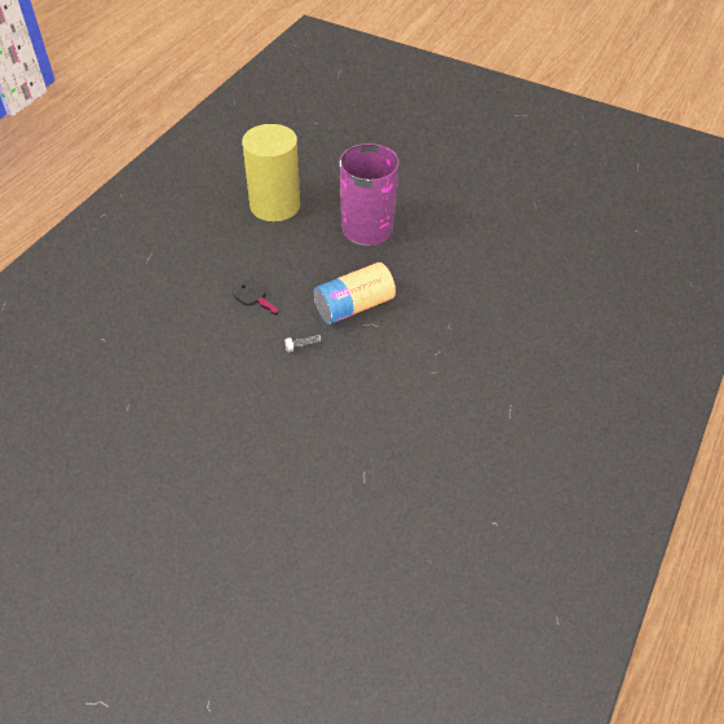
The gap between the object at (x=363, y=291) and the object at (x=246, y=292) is 32 mm.
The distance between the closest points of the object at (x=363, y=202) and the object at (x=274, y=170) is 44 mm.
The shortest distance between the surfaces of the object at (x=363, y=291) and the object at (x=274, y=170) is 112 mm.
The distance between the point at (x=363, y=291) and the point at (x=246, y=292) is 105 mm.
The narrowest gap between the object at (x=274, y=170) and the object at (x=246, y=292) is 81 mm.
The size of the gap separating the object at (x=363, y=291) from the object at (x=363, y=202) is 46 mm.
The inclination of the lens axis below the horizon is 51°.
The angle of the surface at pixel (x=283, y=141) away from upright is 90°.
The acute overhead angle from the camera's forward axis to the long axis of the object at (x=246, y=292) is 47°.
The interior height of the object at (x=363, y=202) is 73 mm.
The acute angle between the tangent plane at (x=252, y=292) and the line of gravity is 90°.
